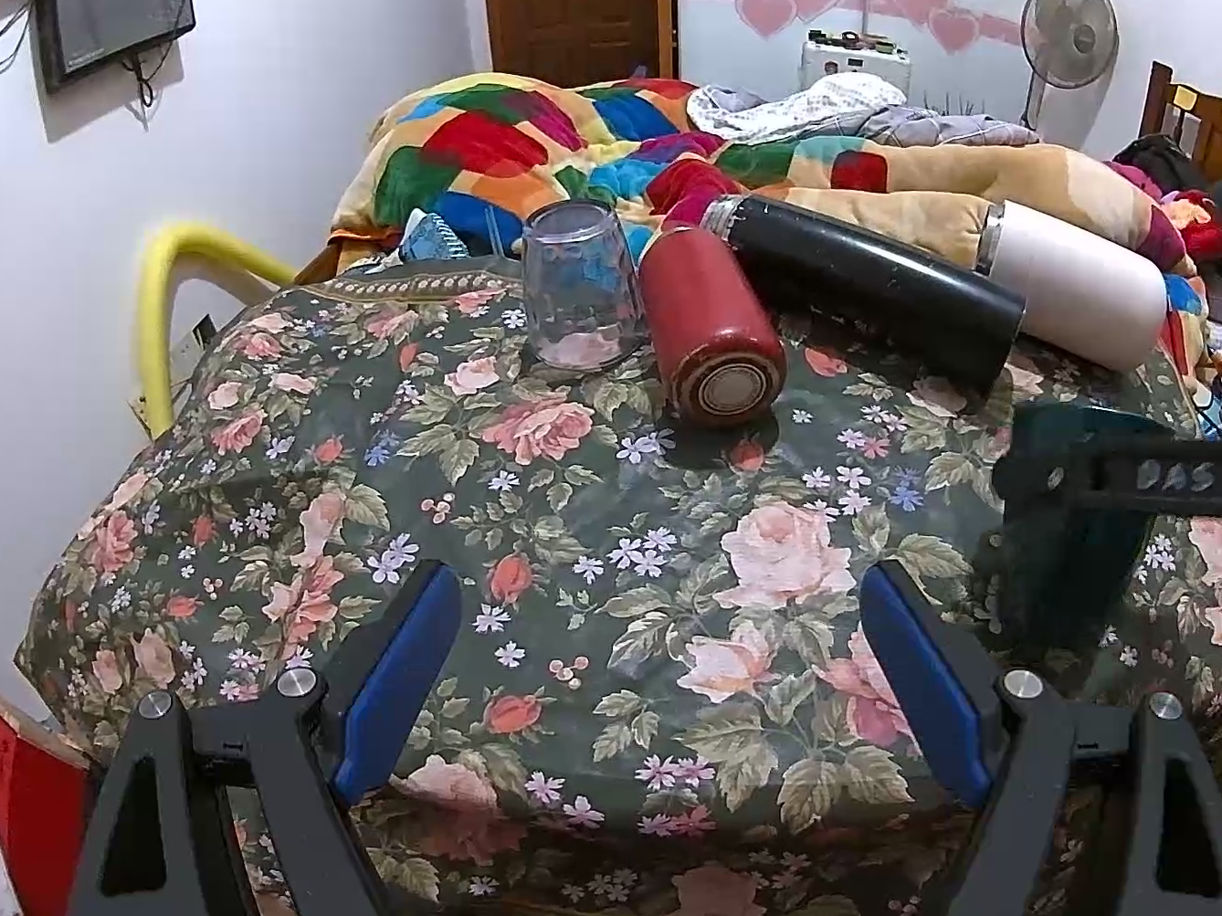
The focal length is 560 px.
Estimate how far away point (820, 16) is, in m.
1.560
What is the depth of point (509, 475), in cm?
26.1
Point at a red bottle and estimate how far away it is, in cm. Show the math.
Location: (717, 350)
Opposite edges: (652, 339), (765, 312)
Size in pixels = sqrt((765 - 652)**2 + (339 - 312)**2) = 116 px
Actual size ~ 5.4 cm
Distance from the camera = focal length * actual size / size in pixels = 560 * 5.4 / 116 = 26.1 cm
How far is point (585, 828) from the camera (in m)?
0.156
